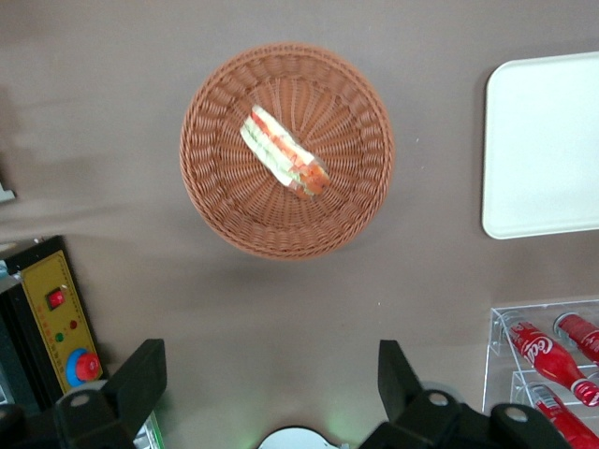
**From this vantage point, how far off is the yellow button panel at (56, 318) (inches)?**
21.2 in

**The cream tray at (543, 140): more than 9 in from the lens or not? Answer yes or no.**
Yes

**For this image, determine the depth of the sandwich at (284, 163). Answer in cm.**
43.8 cm

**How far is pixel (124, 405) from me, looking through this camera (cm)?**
11.5 cm

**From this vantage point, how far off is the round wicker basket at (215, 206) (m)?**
0.533 m

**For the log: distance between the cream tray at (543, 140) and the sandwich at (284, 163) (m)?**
0.407 m

